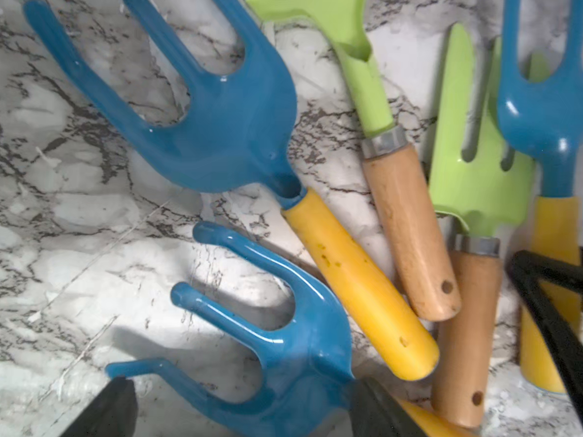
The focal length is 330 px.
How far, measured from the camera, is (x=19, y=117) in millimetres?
108

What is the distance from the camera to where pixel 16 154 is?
0.357ft

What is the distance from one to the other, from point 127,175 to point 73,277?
0.147ft

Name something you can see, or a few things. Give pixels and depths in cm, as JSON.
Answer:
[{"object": "blue rake", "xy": [286, 364], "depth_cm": 15.1}]

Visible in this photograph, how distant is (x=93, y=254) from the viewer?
0.124 meters

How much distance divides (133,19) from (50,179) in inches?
2.64

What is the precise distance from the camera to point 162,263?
5.32 inches

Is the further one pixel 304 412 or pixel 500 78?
pixel 500 78

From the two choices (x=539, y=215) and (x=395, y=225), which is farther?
(x=539, y=215)

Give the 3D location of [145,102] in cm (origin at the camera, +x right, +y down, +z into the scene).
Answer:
(-5.9, -4.4, 12.4)

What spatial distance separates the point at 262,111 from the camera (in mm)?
130

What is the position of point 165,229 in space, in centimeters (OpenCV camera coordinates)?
(-5.4, 0.4, 13.4)

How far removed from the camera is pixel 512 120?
174mm

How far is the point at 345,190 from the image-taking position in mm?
165

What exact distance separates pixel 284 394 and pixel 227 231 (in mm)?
72

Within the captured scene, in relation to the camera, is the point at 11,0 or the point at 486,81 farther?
the point at 486,81

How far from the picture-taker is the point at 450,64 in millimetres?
168

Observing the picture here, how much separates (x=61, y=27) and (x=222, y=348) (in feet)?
0.461
